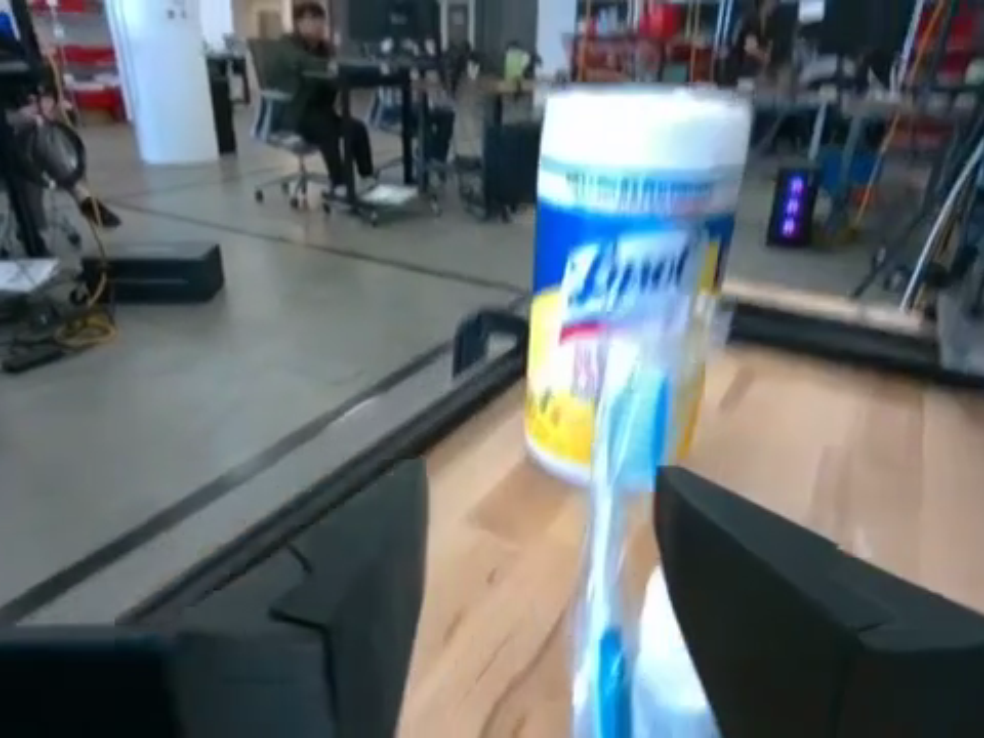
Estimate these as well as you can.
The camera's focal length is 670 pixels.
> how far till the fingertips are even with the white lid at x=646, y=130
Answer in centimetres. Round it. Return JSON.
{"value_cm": 23}
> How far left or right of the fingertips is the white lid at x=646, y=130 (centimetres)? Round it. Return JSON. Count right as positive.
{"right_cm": 7}
